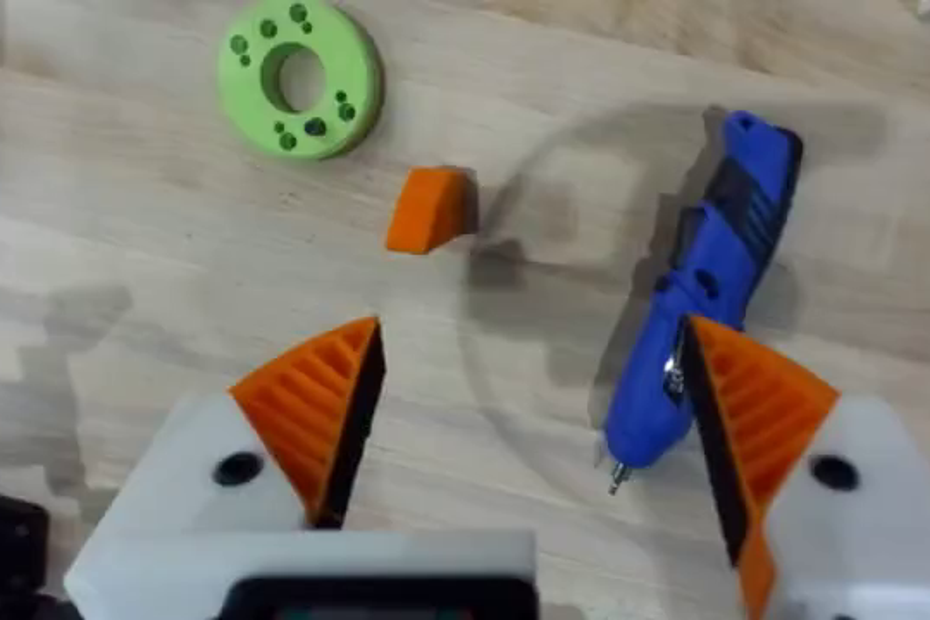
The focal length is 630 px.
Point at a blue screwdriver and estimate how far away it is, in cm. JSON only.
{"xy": [731, 226], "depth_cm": 33.0}
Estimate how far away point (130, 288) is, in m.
0.402
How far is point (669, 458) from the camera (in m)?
0.398
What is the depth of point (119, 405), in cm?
41.8
